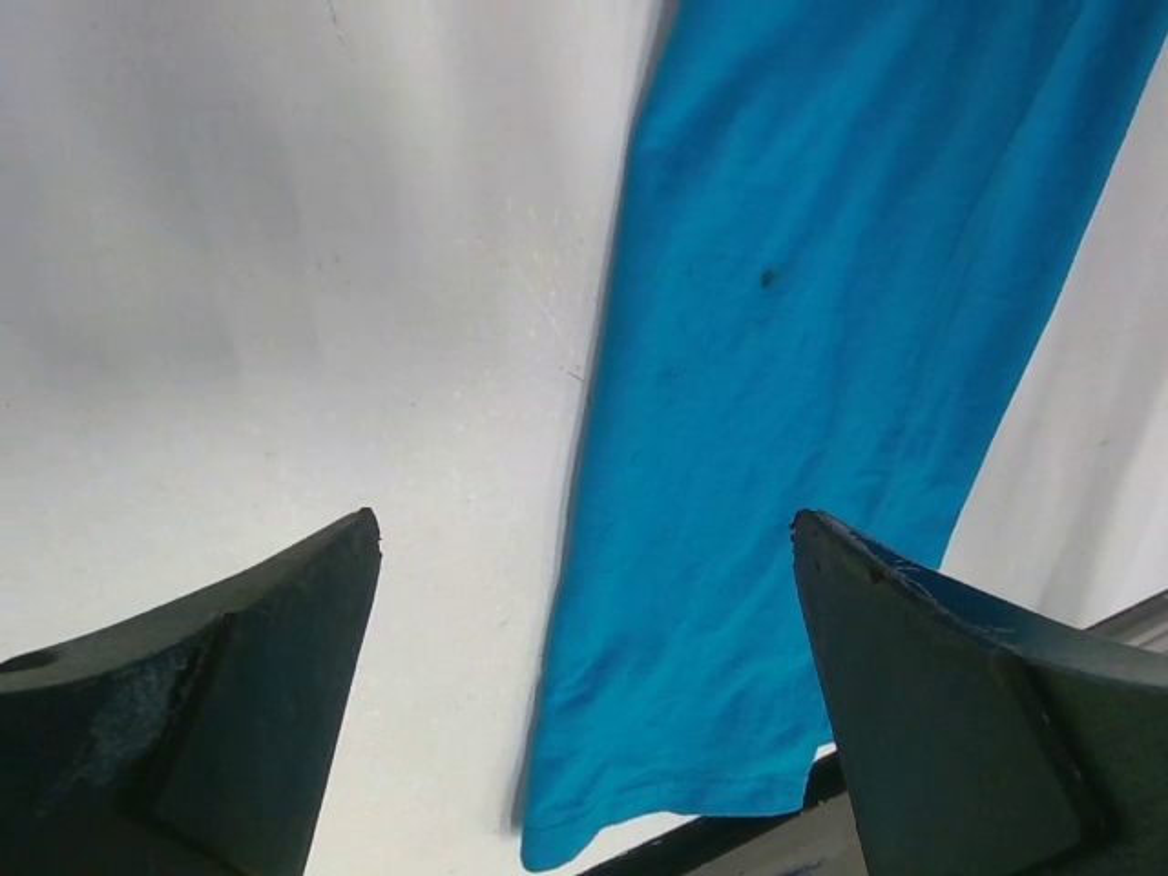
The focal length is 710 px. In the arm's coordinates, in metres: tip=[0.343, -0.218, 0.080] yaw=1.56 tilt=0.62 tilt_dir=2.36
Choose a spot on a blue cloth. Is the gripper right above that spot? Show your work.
Blue cloth: pixel (865, 177)
Where the gripper would land: (488, 413)
Error right in the image ~ 0.114 m
Error up in the image ~ 0.059 m
Image right, in the arm's axes = (cos(yaw), sin(yaw)) = (cos(1.56), sin(1.56)) = (0.011, 1.000)
Image up, in the arm's axes = (-sin(yaw), cos(yaw)) = (-1.000, 0.011)
Move = error right * image right + error up * image up = 0.114 * (0.011, 1.000) + 0.059 * (-1.000, 0.011) = (-0.058, 0.115) m
Goal = tip + move = (0.343, -0.218) + (-0.058, 0.115) = (0.285, -0.103) m
Distance to move = sqrt((-0.058)**2 + 0.115**2) = 0.129 m
Lined up (within 0.02 m)? 0.129 >= 0.02, so no
